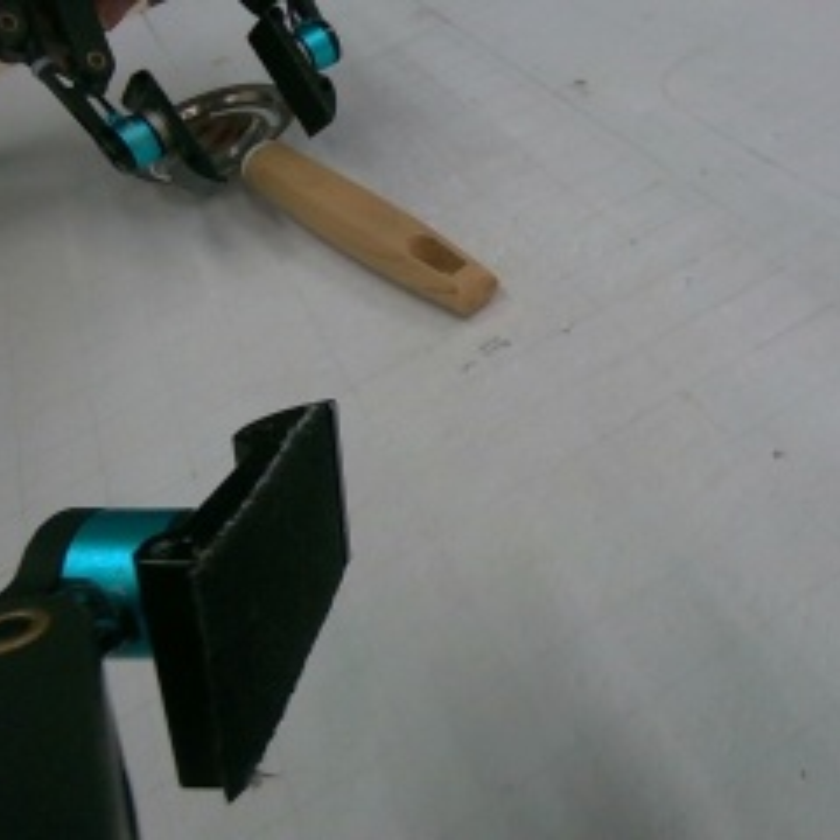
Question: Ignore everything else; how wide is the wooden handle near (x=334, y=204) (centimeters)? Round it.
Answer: Best guess: 2 centimeters.

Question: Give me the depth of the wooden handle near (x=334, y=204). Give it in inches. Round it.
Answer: The camera is 10 inches from the wooden handle near (x=334, y=204).

